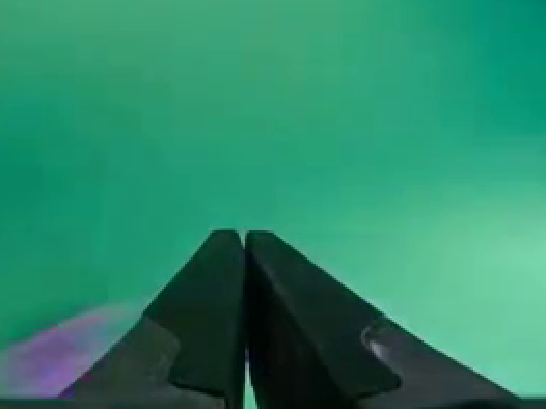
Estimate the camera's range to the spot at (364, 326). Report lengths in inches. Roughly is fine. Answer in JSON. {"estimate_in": 3}
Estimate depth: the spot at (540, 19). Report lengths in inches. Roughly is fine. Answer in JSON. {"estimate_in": 8}
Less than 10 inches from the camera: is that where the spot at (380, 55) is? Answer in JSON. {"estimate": true}
